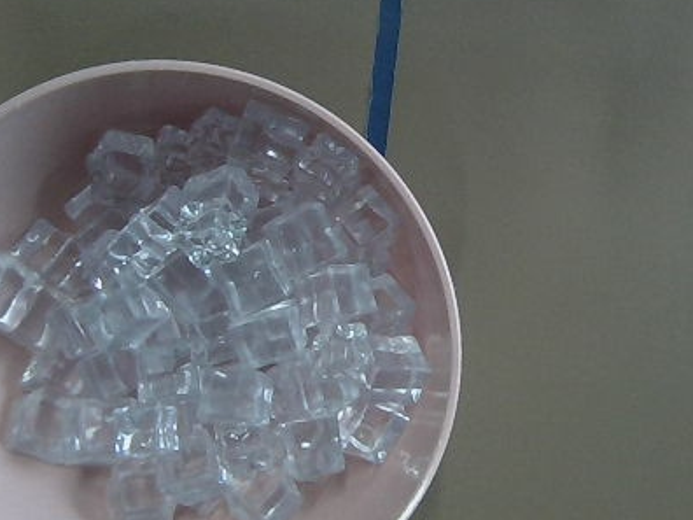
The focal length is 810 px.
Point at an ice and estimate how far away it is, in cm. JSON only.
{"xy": [140, 510], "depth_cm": 33.1}
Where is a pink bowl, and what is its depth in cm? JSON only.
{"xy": [25, 515], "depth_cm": 31.0}
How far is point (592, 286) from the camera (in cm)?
37.7
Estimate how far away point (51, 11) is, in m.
0.361
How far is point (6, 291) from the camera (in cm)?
31.2
